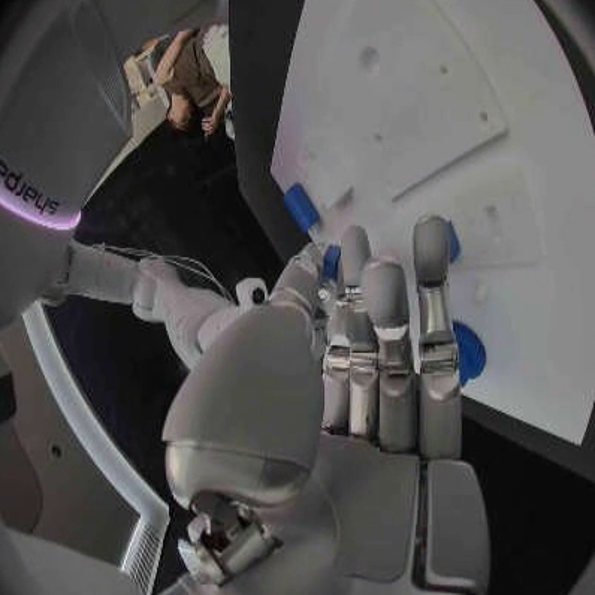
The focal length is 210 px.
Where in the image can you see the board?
(443, 78)

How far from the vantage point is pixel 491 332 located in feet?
0.409

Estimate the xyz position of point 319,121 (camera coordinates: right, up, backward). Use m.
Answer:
(0.020, 0.146, -0.181)

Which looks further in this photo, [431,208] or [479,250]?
[431,208]

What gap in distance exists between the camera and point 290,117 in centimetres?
21.3

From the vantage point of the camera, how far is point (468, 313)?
0.141 meters

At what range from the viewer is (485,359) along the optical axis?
138mm

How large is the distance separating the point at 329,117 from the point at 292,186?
12.4cm

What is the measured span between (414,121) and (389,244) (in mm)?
109

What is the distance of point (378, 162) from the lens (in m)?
0.150

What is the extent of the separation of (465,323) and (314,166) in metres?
0.215

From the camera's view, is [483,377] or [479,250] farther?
[483,377]

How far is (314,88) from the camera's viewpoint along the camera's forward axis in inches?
6.21

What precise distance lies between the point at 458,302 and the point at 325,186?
6.96 inches

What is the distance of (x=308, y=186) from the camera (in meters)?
0.271

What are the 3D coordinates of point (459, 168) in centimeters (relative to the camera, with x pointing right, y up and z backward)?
(10.4, 7.0, -9.6)

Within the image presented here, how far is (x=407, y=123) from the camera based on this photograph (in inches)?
4.24

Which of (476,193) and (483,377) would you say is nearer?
(476,193)
